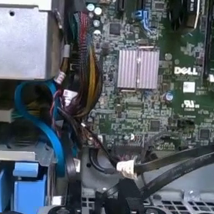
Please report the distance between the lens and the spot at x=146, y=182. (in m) Approximately 0.343 m
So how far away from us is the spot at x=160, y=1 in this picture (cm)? Approximately 33.3 cm
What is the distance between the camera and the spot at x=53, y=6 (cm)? Approximately 19.1 cm
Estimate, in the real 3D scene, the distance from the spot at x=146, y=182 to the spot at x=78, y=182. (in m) Approximately 0.114 m
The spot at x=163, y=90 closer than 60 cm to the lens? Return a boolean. True
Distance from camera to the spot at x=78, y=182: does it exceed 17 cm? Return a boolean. True
